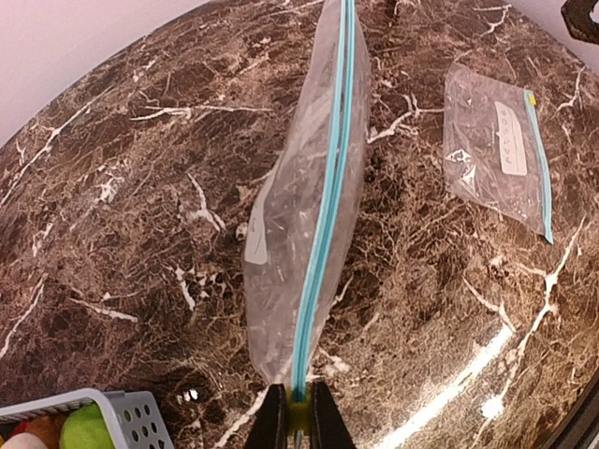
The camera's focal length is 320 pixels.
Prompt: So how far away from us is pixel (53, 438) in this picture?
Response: I'd say 15.2cm.

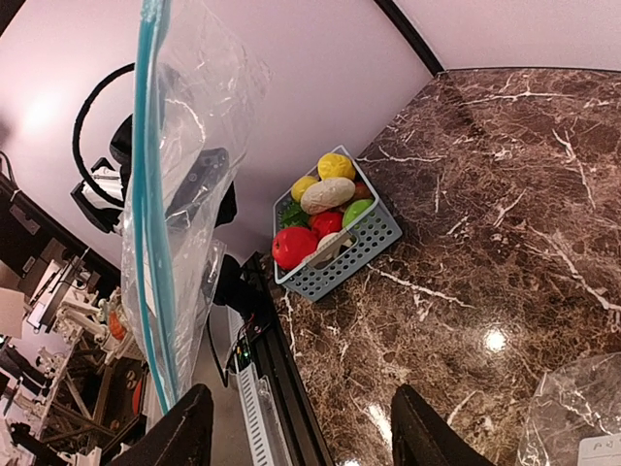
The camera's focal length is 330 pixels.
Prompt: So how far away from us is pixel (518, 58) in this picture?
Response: I'd say 52.9cm.

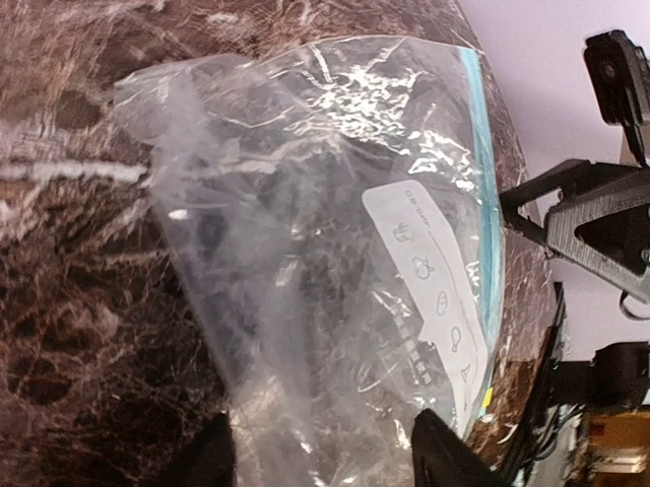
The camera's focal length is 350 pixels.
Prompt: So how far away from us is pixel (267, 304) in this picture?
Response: I'd say 12.9cm.

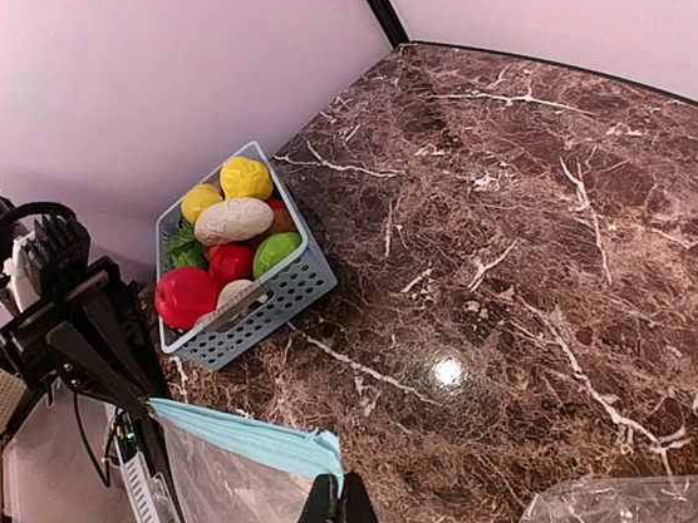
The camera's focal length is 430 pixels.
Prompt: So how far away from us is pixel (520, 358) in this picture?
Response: I'd say 34.1cm.

